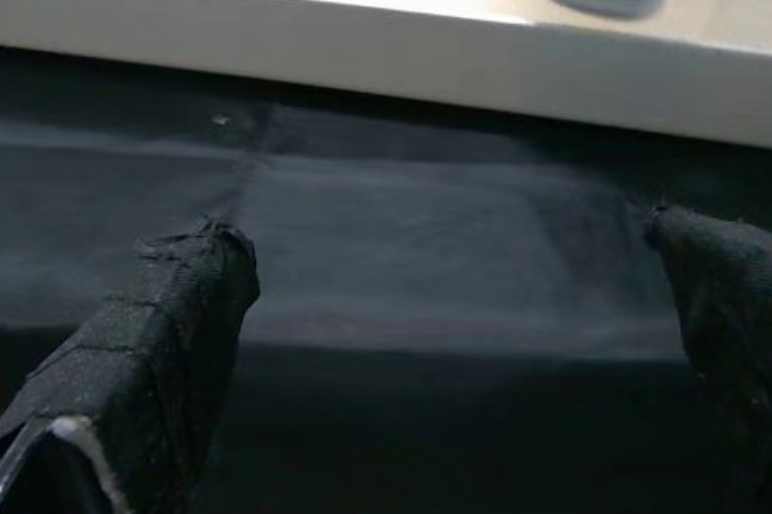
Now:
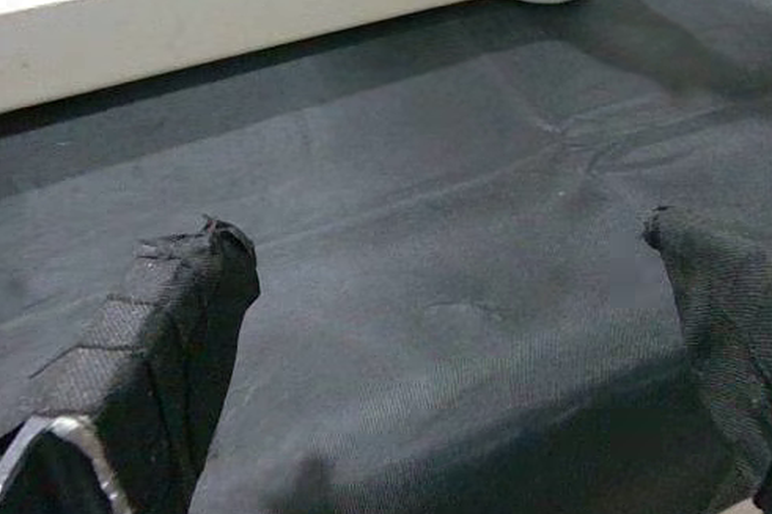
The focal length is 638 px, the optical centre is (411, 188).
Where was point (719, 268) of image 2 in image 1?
on the gripper
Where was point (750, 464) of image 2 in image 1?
on the gripper
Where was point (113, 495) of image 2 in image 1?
on the gripper
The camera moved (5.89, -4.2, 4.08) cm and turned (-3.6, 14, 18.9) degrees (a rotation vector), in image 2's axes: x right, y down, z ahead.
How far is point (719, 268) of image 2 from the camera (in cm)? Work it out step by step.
In image 1: it moves with the camera, so can't triangulate
Depth by eye ≈ 8.5 cm
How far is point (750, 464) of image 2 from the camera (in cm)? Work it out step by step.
In image 1: it moves with the camera, so can't triangulate
Depth by eye ≈ 7.6 cm
